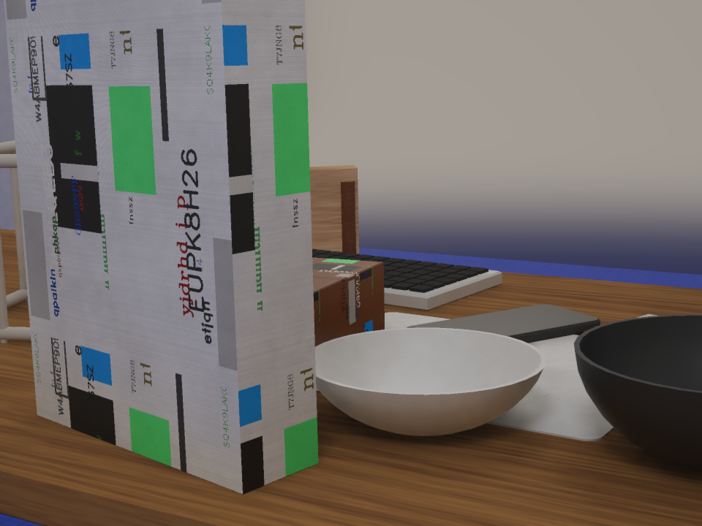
[request] Camera-to-bowl seen at (426, 372) range?
[A] 19.5 centimetres
[B] 128.8 centimetres
[C] 36.6 centimetres
[D] 68.6 centimetres
[reply] [D] 68.6 centimetres
[request] Which is farther from the spot the photo was taken from, the spot at pixel (47, 351) or the spot at pixel (271, 500)?
[A] the spot at pixel (271, 500)
[B] the spot at pixel (47, 351)
[reply] [B] the spot at pixel (47, 351)
[request] What's the distance to the spot at pixel (275, 264) from the camera position?
[A] 25.9 centimetres
[B] 109.0 centimetres
[C] 223.7 centimetres
[D] 53.1 centimetres
[reply] [D] 53.1 centimetres
[request] What distance is the spot at pixel (93, 148) from the camera at?
[A] 118.1 centimetres
[B] 169.2 centimetres
[C] 82.4 centimetres
[D] 57.5 centimetres
[reply] [D] 57.5 centimetres
[request] Is the spot at pixel (262, 228) less than 80 centimetres from the camera?
[A] No
[B] Yes
[reply] [B] Yes
[request] depth of the spot at pixel (311, 502)
[A] 32.5 centimetres
[B] 20.3 centimetres
[C] 52.1 centimetres
[D] 12.7 centimetres
[reply] [C] 52.1 centimetres
